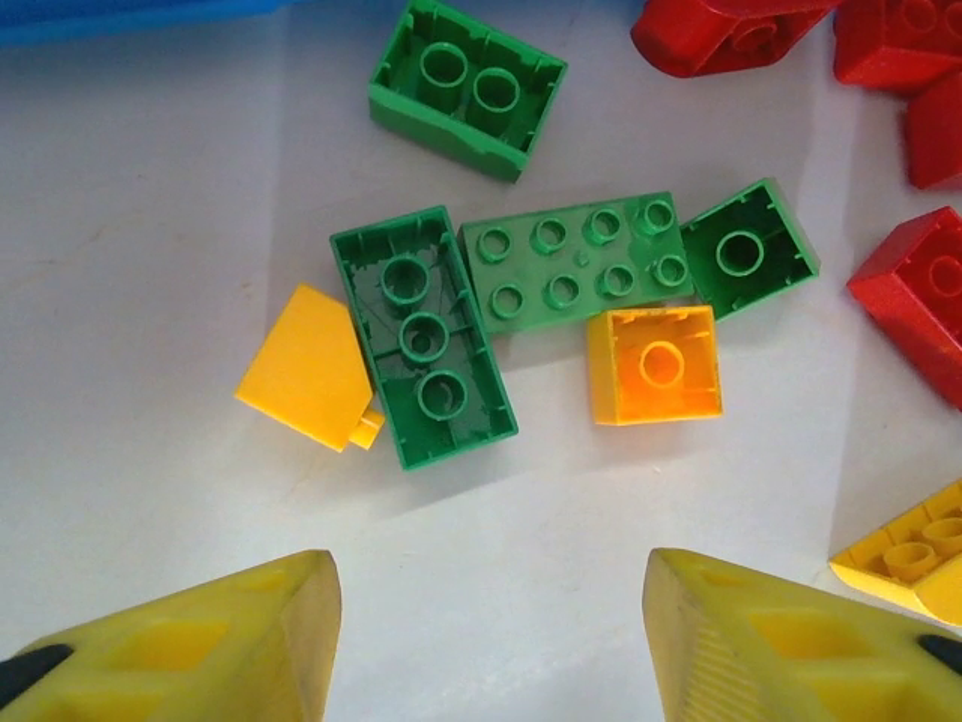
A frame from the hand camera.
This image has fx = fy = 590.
Query: Determine the lateral and vertical displacement of the end effector required to align it with the flat green plate at pixel (579,263) in the end effector's frame.
[A] left by 1 inch, down by 1 inch
[B] left by 1 inch, up by 1 inch
[C] right by 1 inch, down by 1 inch
[D] right by 1 inch, up by 1 inch
Result: [D]
Query: Compute the lateral displacement of the orange brick at pixel (654,364) from the center of the fingertips.
[A] right by 2 inches
[B] left by 2 inches
Result: [A]
Query: how far do the fingers have to go forward to get to the orange brick at pixel (654,364)
[A] 3 inches
[B] 2 inches
Result: [A]
Query: Does reaching the small green brick at pixel (747,248) mean moving the hand left or right?
[A] right
[B] left
Result: [A]
Query: Vertical offset of the small green brick at pixel (747,248) w.r.t. gripper axis, tool frame.
[A] down by 1 inch
[B] up by 1 inch
Result: [B]
Query: would 7 inches of forward travel leave the gripper short of the small green brick at pixel (747,248)
[A] Yes
[B] No
Result: [B]
Query: So is the upturned long green brick at pixel (424,343) left of the fingers, or right of them?
[A] left
[B] right
Result: [A]
